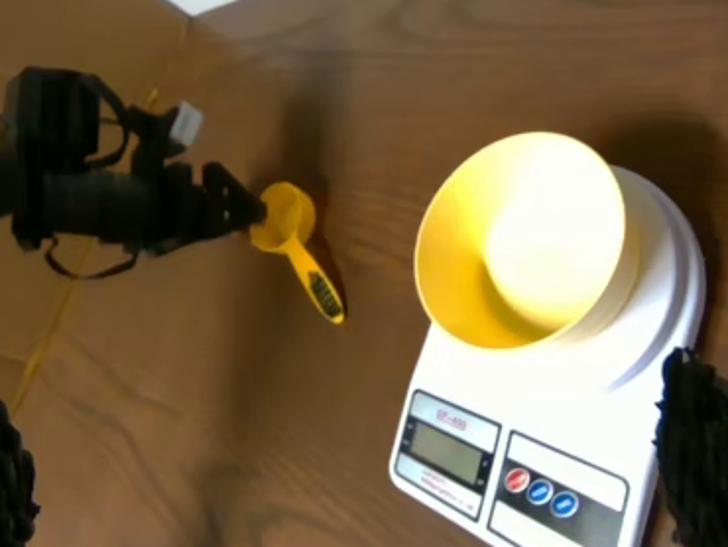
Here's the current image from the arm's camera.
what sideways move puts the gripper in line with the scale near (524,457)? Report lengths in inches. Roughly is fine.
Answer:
right: 4 in
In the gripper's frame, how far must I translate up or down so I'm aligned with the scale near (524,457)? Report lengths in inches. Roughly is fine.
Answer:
down: 8 in
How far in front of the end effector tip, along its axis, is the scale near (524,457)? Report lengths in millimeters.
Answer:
around 185 mm
